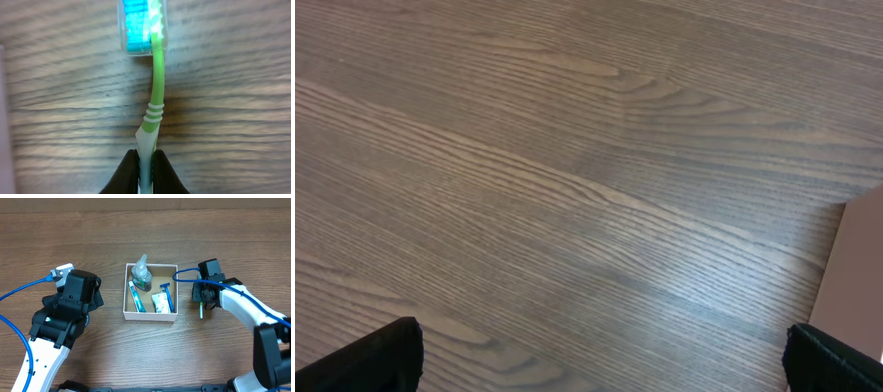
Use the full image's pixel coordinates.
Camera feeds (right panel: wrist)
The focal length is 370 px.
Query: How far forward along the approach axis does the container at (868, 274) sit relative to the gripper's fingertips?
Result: About 12.9cm.
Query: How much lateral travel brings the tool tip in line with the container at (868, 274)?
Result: 17.4cm right.
